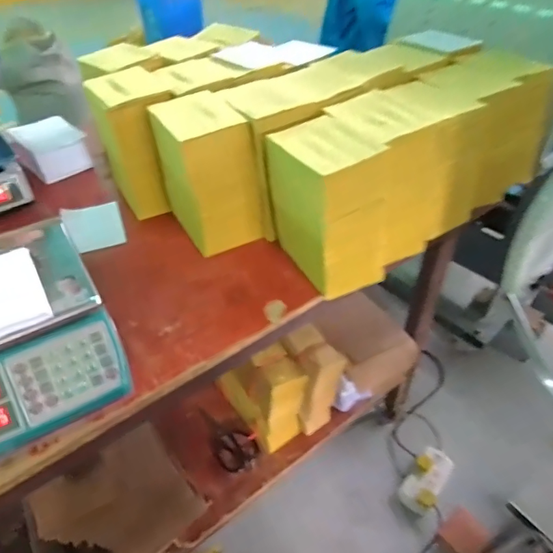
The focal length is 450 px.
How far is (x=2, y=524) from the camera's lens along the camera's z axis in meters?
0.95

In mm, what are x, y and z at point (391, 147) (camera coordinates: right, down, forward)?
(160, -179, 618)

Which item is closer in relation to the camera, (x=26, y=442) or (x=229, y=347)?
(x=26, y=442)

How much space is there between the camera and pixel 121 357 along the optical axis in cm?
56.6

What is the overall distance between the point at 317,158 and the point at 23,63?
2158 mm

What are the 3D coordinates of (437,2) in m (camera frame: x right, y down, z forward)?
(0.358, -0.609, 0.991)

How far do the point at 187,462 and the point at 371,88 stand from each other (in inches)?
35.03

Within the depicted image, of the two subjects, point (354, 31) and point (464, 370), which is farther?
point (354, 31)

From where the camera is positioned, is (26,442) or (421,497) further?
(421,497)

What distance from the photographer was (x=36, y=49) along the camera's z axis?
2.11 meters

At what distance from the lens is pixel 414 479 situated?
1336mm

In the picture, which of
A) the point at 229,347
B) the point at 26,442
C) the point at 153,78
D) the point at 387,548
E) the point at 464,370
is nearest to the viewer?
the point at 26,442

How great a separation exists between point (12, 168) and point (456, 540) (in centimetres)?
129.1

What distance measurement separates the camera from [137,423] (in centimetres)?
98.1

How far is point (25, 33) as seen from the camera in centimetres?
208.0

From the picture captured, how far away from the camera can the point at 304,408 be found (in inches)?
42.03

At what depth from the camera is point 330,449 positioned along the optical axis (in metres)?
1.37

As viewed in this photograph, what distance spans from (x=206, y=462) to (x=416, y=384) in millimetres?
865

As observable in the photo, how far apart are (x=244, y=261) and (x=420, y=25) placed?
73.6 cm

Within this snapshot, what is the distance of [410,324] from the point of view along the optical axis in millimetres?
1078

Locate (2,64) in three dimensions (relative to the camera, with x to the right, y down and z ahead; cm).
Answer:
(-128.8, -99.7, 209.6)

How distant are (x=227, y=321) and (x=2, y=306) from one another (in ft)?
0.97

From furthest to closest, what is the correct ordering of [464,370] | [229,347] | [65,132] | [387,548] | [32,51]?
1. [32,51]
2. [464,370]
3. [387,548]
4. [65,132]
5. [229,347]
